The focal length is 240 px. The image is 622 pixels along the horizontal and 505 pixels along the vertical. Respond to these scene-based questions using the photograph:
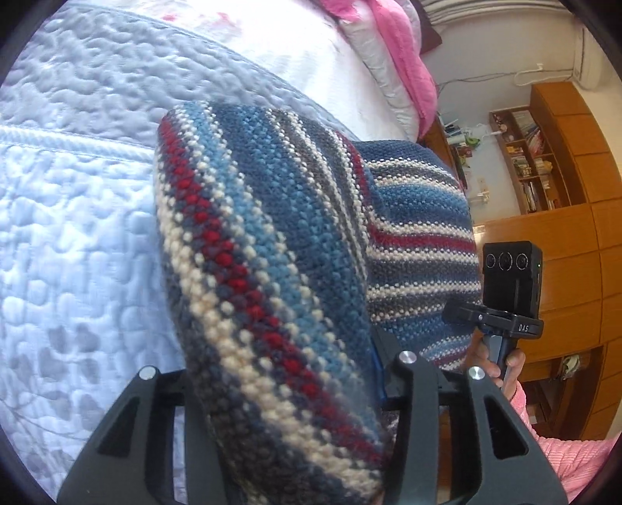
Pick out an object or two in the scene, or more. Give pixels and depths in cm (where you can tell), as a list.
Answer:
- pale quilted bedspread (78,194)
- bed (319,58): 30.8 cm
- striped knit garment (420,232): 14.3 cm

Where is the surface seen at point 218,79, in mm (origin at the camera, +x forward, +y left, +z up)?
(164, 87, 164)

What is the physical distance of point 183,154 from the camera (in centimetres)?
7.1

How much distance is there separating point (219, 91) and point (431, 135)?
7.185 ft

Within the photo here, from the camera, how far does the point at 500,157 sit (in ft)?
5.62

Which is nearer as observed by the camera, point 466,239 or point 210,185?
point 210,185

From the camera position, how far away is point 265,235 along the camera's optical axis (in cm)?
6.9

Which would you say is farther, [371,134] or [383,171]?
[371,134]

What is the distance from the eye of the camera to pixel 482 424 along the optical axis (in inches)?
1.62

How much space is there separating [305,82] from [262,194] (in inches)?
11.93

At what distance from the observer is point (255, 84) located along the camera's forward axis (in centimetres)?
20.4

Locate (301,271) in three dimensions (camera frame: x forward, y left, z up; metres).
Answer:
(0.070, 0.003, -0.005)

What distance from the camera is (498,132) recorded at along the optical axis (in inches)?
63.11

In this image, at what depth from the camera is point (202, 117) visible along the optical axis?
0.08 metres

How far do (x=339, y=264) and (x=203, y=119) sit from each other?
8.1 cm

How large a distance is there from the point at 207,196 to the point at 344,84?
0.47m

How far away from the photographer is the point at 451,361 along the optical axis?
16.2 cm

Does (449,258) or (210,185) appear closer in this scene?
(210,185)
